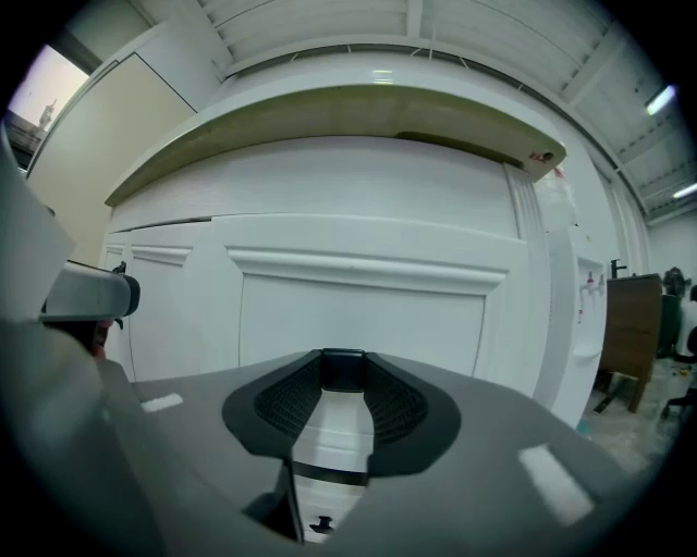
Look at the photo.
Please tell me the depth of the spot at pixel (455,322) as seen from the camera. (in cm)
11.2 centimeters
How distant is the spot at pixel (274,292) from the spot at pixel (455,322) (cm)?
14.4 centimeters
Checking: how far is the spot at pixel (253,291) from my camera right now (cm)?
12.4 centimeters
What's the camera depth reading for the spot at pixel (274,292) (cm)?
12.4 centimeters
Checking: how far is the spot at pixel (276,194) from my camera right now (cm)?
13.3 centimeters
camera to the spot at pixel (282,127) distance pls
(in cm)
12.6 centimeters
